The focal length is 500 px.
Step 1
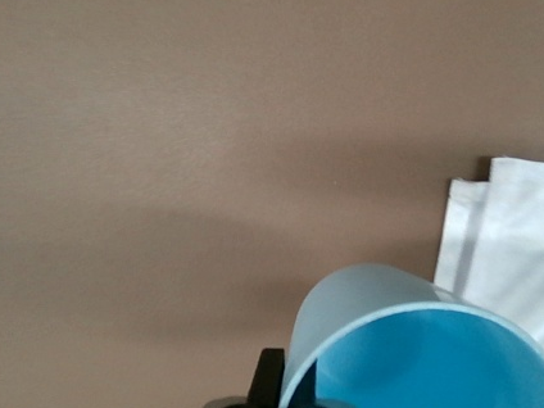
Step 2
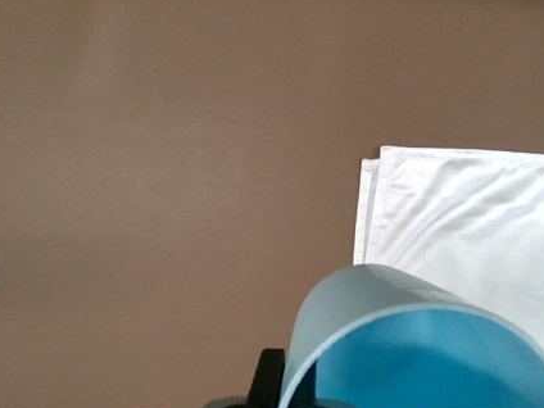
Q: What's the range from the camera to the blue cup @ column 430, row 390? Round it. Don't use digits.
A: nineteen centimetres
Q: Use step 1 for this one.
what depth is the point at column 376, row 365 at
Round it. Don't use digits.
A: twenty-one centimetres
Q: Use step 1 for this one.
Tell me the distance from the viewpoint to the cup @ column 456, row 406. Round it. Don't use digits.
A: eighteen centimetres
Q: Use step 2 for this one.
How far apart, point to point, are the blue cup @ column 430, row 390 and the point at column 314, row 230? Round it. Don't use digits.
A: thirty-four centimetres
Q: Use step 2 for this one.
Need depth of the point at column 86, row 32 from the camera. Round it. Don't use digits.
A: fifty-five centimetres
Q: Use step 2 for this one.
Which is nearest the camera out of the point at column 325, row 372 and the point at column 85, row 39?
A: the point at column 325, row 372
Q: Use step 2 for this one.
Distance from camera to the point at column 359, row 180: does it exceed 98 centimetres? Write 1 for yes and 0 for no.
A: 0
